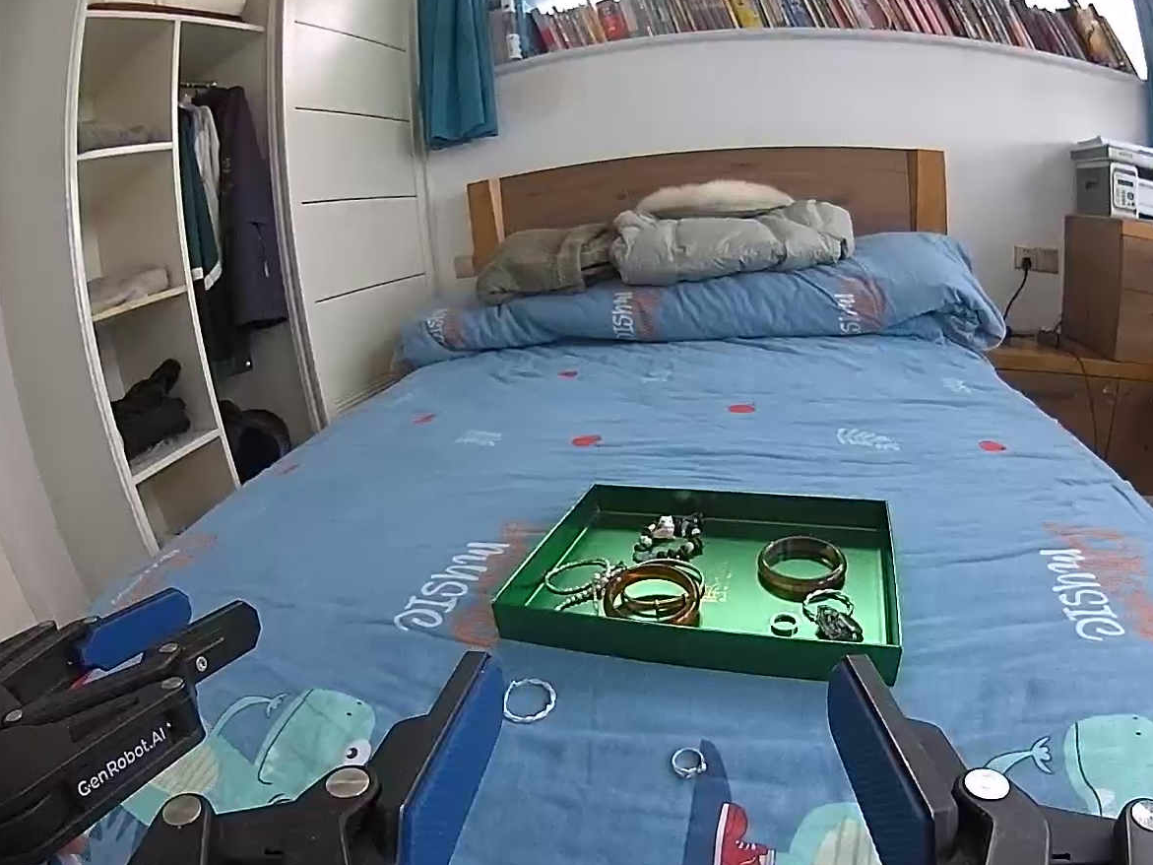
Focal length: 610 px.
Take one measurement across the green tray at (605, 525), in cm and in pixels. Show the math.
True size ~ 31.5 cm
Opposite edges: (516, 571), (896, 593)
Apparent size = sqrt((896 - 516)**2 + (593 - 571)**2) = 381 px
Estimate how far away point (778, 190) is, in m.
1.677
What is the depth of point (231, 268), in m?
1.196
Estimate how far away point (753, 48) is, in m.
1.532
